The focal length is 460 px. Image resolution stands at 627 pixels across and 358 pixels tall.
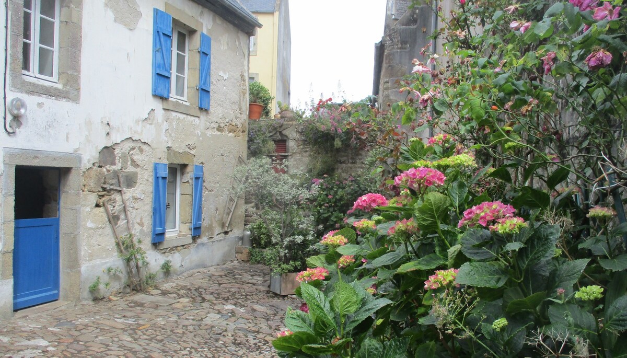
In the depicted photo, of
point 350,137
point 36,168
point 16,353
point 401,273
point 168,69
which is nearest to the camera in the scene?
point 401,273

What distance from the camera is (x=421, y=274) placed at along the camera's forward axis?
5.13ft

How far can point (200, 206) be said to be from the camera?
27.1 ft

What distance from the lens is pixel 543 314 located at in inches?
50.8

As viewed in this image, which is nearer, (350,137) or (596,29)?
(596,29)

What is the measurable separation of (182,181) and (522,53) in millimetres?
6302

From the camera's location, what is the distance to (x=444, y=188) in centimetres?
174

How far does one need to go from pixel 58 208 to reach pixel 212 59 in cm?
397

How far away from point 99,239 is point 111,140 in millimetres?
1319

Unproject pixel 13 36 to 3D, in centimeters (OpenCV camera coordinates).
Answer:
(-321, -152, 497)

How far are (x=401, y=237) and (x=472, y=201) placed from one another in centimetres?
37

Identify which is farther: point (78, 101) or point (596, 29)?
point (78, 101)

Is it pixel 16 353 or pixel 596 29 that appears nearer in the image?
pixel 596 29

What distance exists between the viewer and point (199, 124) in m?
8.19

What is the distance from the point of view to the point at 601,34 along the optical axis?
5.39ft

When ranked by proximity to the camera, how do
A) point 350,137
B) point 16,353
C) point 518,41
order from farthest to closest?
point 350,137
point 16,353
point 518,41

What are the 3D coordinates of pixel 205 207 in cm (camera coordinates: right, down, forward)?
(-199, 52, 852)

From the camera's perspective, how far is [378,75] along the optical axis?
10820 millimetres

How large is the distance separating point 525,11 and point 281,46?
18.2 metres

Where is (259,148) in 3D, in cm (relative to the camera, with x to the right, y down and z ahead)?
(-121, -68, 1043)

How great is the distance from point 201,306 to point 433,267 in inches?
200

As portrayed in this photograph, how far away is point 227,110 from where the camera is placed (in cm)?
905

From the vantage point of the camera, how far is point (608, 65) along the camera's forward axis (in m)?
1.80
